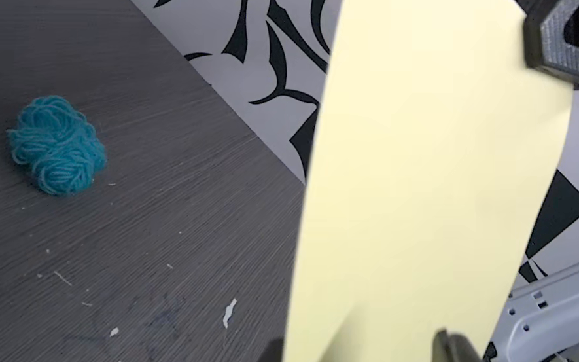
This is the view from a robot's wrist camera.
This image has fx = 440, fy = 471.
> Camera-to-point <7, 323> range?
around 35.3 centimetres
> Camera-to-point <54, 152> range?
around 42.3 centimetres
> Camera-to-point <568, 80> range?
around 16.0 centimetres
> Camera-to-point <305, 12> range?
around 72.2 centimetres
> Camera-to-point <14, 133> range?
around 42.6 centimetres
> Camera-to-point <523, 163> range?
around 15.8 centimetres
